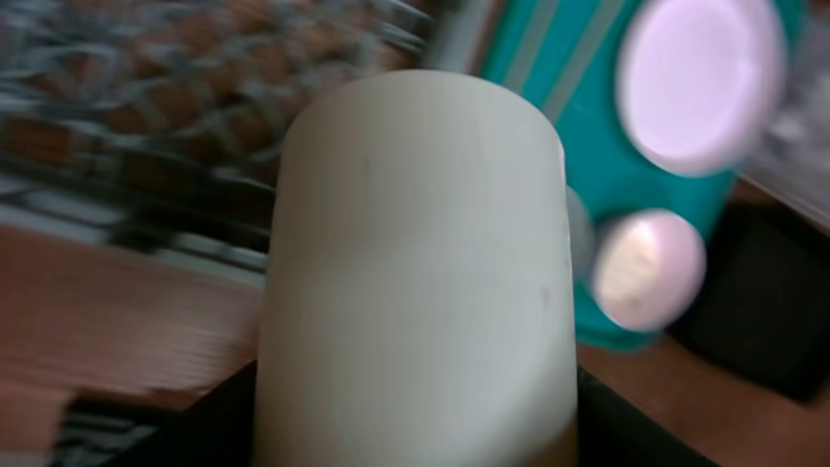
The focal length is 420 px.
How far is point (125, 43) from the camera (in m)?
0.29
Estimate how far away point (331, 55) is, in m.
0.33
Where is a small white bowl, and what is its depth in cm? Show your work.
Location: (650, 265)
Endpoints: (629, 328), (668, 211)
Apparent size = sqrt((668 - 629)**2 + (328 - 211)**2) = 123 px
Actual size ~ 12.7 cm
Depth = focal length * actual size / apparent size = 420 * 12.7 / 123 = 43.4 cm
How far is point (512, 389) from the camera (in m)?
0.07
